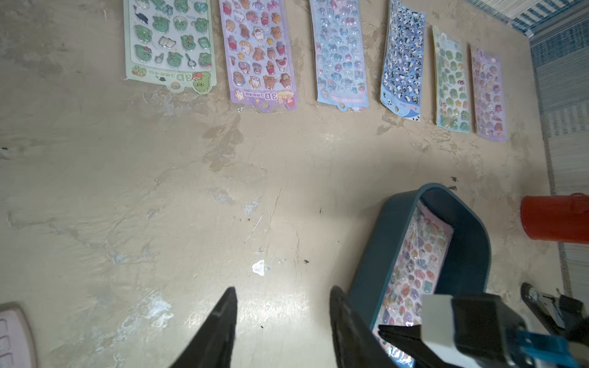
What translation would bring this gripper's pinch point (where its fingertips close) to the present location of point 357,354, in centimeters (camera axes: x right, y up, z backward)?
(2.2, 0.0, 3.3)

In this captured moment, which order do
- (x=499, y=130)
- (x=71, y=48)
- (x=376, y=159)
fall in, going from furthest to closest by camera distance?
1. (x=499, y=130)
2. (x=376, y=159)
3. (x=71, y=48)

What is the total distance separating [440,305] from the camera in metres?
0.152

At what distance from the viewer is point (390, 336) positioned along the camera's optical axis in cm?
22.6

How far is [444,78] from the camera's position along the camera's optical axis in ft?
1.329

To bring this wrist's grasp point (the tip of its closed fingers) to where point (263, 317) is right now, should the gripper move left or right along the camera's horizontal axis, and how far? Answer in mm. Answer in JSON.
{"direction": "left", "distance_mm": 25}

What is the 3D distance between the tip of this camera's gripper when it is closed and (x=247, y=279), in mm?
168

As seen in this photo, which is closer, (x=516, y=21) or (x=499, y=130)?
(x=499, y=130)

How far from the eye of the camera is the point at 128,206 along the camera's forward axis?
0.706ft

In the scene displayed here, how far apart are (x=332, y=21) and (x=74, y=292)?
0.455m

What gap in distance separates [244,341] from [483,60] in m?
0.685

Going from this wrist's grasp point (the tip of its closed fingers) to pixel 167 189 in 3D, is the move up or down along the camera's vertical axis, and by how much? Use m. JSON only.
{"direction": "up", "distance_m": 0.039}

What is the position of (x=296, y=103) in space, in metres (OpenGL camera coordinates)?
(0.016, 0.099, -0.290)

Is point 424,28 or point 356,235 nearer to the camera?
point 356,235

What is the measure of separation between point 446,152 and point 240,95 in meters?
0.385

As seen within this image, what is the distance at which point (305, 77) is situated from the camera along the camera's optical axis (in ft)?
0.995

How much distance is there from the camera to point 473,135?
1.373ft

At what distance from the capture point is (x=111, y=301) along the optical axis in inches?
7.93

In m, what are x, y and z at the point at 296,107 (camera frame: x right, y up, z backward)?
(0.016, 0.094, -0.289)

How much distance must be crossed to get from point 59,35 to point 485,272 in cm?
60.1

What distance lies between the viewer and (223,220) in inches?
9.59

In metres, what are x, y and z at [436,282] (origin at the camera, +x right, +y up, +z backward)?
(0.249, -0.159, -0.336)

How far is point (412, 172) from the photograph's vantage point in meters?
0.349

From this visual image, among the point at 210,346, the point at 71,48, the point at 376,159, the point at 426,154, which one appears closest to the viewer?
the point at 210,346

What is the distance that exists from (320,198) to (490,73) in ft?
1.677

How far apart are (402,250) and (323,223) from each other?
0.454ft

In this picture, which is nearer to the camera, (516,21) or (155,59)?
(155,59)
